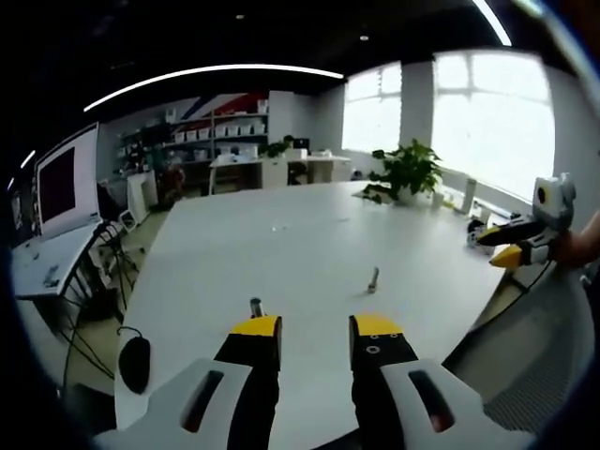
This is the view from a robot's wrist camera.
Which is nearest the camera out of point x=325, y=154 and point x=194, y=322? point x=194, y=322
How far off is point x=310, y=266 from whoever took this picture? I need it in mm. approximately 485 mm
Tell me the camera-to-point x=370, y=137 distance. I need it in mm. approximately 3368 mm
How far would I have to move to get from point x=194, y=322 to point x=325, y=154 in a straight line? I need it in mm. approximately 3614 mm
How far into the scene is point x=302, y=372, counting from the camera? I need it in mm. approximately 236 mm
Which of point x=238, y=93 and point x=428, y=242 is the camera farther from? point x=238, y=93
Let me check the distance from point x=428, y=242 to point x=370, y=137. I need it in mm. approximately 3357 mm
